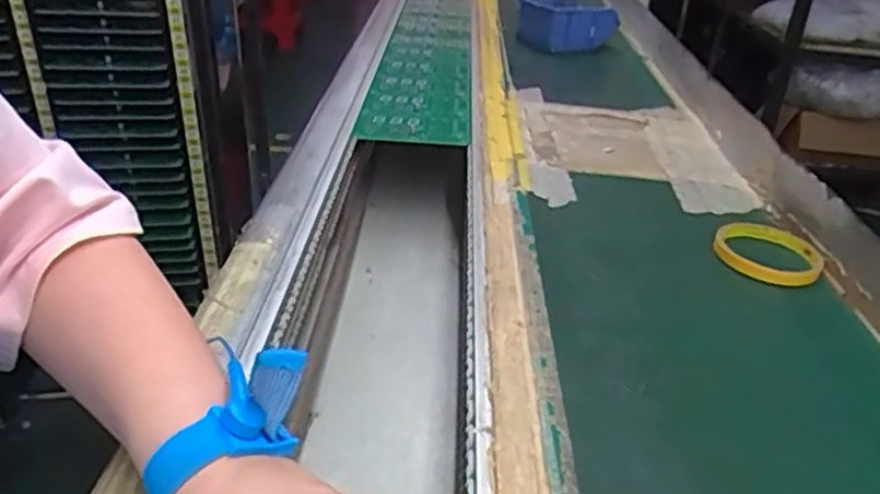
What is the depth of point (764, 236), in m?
0.583
